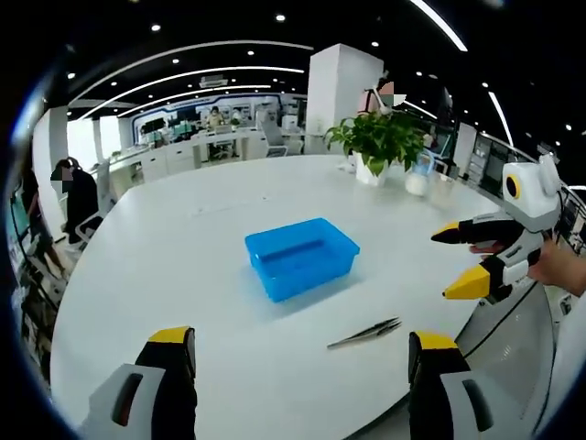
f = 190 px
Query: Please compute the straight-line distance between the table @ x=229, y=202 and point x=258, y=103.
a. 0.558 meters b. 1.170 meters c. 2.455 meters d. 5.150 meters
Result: d
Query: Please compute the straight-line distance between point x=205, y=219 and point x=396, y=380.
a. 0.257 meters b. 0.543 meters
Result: b
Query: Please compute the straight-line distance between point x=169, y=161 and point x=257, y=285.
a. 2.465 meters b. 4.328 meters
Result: a
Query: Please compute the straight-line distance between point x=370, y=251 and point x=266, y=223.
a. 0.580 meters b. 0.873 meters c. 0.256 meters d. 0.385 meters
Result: c
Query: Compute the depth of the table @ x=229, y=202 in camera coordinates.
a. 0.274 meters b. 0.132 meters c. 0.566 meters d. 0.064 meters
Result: c
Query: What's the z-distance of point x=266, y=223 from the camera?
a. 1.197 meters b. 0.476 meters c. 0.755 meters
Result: b
